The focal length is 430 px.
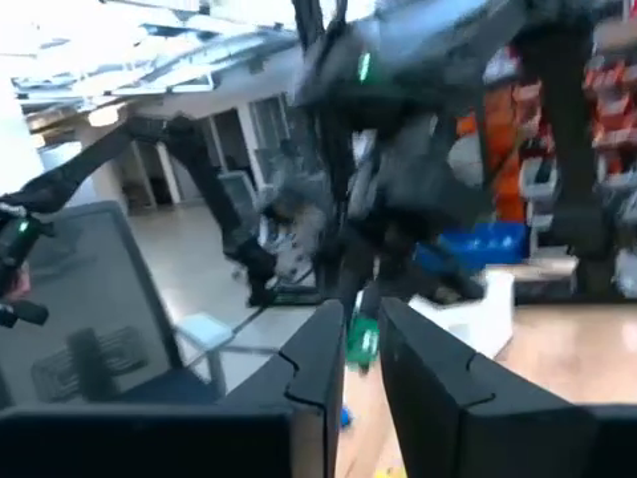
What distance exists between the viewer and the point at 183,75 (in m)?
5.254

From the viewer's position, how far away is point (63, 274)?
1.234 m

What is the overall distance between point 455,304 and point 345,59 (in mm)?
195

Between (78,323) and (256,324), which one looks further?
(256,324)

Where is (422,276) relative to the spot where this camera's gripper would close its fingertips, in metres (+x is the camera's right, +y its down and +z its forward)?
(0.061, 0.007, 0.188)

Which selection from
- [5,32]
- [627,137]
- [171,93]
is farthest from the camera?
[171,93]

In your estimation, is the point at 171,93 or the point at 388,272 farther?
the point at 171,93

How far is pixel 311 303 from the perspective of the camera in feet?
2.787

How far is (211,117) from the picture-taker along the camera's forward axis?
5.464m

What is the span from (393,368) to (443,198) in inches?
7.33

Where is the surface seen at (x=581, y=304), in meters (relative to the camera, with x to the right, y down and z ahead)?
(0.388, 0.097, 0.628)

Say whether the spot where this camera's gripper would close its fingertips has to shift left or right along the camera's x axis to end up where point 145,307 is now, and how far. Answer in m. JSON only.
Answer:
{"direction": "left", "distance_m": 0.552}

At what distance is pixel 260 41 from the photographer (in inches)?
200.67

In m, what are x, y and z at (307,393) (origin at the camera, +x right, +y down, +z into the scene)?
(-0.002, 0.022, 0.060)

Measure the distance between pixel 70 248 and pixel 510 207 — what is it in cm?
222.9

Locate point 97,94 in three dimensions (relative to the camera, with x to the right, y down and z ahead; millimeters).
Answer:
(-2626, -1709, 5082)

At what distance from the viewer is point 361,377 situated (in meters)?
0.584

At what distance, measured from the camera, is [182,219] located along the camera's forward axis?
5.074 metres

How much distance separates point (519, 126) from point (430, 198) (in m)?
2.369

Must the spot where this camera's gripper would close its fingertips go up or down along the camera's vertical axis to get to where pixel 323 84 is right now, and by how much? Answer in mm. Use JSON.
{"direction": "up", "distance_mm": 125}

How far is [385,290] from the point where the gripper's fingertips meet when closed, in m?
0.197

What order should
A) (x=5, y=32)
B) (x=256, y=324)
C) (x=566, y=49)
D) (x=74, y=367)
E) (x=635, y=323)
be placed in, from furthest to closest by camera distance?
(x=5, y=32) → (x=256, y=324) → (x=74, y=367) → (x=635, y=323) → (x=566, y=49)

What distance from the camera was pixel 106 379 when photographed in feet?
4.247

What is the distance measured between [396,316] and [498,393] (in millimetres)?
34

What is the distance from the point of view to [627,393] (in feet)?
1.449

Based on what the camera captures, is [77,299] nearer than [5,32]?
Yes

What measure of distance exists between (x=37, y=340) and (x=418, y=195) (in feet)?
4.239
